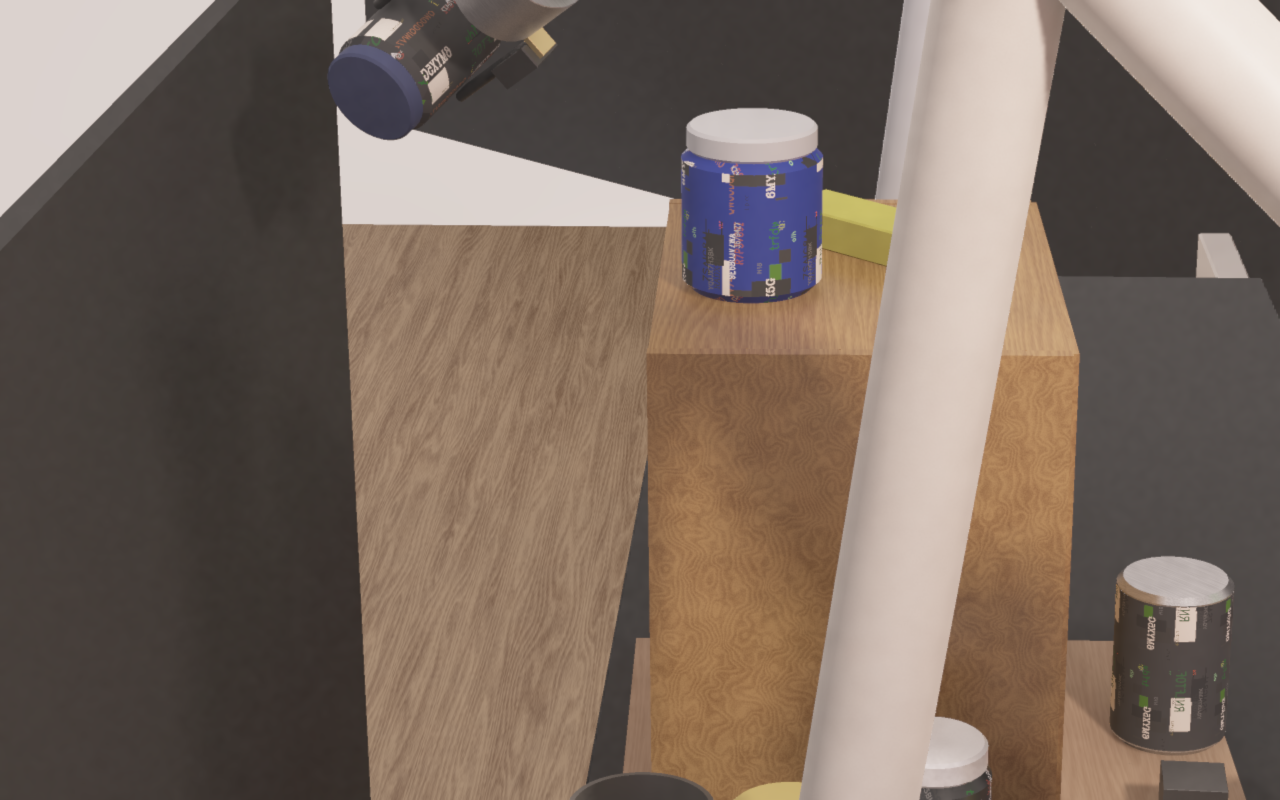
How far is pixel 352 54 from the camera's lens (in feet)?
6.781

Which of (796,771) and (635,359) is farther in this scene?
(635,359)

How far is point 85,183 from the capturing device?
1.870 meters

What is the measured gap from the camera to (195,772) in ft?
7.262

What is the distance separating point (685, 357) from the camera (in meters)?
1.611

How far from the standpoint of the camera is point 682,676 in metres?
1.679

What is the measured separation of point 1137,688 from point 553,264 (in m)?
4.269

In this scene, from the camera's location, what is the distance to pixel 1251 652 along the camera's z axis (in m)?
1.978

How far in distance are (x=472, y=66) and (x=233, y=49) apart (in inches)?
11.26

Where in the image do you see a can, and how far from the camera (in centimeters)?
(1171, 655), 180.3 centimeters

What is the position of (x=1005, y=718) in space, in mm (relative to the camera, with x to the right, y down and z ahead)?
(214, 186, 1677)

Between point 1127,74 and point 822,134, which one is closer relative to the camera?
point 1127,74

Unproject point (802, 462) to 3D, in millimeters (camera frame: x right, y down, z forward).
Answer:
(92, 36, 1629)

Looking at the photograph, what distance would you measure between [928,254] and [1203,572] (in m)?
0.642

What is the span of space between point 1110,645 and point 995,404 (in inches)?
16.99

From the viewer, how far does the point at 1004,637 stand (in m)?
1.660

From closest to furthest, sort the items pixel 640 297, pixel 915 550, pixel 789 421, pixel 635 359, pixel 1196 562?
1. pixel 915 550
2. pixel 789 421
3. pixel 1196 562
4. pixel 635 359
5. pixel 640 297

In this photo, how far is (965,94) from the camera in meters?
1.226
